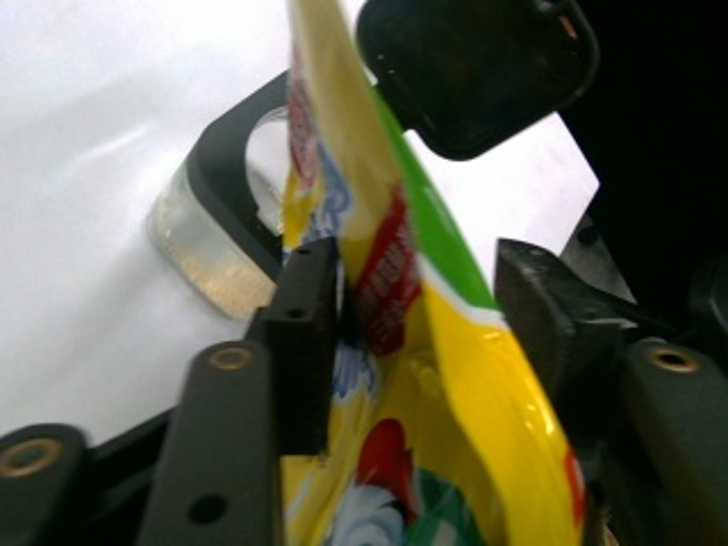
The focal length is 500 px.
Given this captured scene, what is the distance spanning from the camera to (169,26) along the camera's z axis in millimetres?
250

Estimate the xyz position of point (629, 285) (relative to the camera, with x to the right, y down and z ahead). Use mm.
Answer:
(711, 34, 1312)

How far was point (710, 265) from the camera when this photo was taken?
37.3 centimetres

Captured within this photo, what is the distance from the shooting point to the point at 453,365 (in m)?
0.068

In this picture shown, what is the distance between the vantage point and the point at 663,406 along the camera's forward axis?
0.063 m

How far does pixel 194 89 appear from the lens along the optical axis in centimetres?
25.0

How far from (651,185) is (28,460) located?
4.069 feet

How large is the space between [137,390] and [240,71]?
17.2 centimetres

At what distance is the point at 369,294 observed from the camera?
0.295 feet

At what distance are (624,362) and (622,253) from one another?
134.8 centimetres

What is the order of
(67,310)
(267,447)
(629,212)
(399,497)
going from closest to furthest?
1. (267,447)
2. (399,497)
3. (67,310)
4. (629,212)

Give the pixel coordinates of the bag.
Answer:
[422,342]

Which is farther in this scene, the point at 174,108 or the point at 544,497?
the point at 174,108

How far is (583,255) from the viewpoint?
138.6cm

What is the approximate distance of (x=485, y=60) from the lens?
0.177m

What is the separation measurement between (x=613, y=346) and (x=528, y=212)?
329mm

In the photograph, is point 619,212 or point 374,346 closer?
point 374,346

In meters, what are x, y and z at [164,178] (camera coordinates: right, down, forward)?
(-0.094, -0.045, 0.233)
